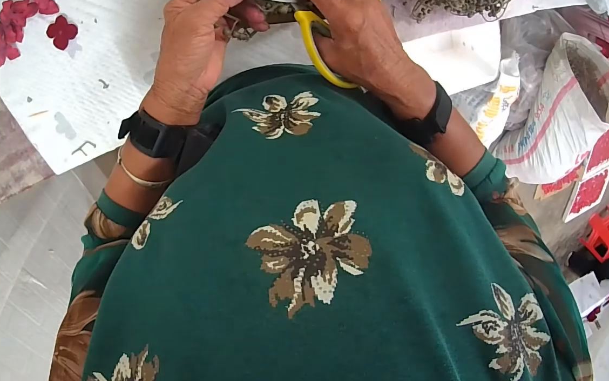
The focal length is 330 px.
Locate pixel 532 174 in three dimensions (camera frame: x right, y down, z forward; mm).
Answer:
(1133, -54, 1351)

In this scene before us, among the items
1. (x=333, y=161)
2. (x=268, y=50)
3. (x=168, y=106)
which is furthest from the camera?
(x=268, y=50)

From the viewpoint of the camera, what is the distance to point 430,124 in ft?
0.966

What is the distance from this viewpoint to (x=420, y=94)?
282 mm

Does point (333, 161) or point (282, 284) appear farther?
point (333, 161)

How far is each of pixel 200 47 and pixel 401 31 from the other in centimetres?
35.7

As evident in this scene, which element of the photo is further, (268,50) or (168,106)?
(268,50)

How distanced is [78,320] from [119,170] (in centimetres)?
15.6

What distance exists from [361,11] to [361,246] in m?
0.189

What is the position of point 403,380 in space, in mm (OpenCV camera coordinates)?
(50, 89, 134)

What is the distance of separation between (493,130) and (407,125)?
1.109 meters

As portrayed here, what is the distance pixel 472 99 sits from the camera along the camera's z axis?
3.659ft

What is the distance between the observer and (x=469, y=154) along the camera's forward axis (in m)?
0.304

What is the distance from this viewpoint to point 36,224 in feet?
2.325

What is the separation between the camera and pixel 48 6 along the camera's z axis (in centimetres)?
32.5

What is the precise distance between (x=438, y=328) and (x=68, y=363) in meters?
0.219

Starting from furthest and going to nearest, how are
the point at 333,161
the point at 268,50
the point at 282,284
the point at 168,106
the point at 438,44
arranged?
the point at 438,44, the point at 268,50, the point at 168,106, the point at 333,161, the point at 282,284

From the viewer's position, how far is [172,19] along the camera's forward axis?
0.761 ft

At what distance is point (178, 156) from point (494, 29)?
115.9 cm

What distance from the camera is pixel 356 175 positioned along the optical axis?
0.714 feet

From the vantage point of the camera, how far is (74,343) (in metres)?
0.162

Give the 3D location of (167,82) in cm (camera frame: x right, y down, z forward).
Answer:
(-11.2, -8.9, 24.7)

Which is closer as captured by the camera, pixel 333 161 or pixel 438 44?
pixel 333 161
